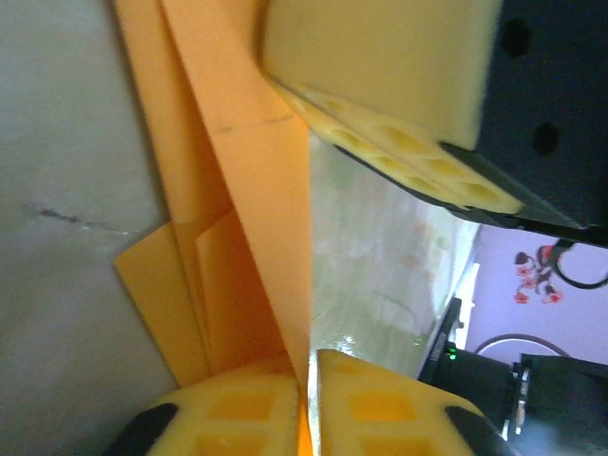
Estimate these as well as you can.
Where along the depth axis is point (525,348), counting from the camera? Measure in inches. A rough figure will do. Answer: approx. 25in
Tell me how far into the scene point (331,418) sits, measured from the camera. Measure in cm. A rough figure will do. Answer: approx. 6cm
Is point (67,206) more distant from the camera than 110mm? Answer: no
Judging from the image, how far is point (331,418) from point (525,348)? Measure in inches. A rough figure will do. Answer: approx. 28in
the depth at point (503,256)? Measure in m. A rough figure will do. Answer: approx. 0.61m
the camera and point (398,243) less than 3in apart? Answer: no
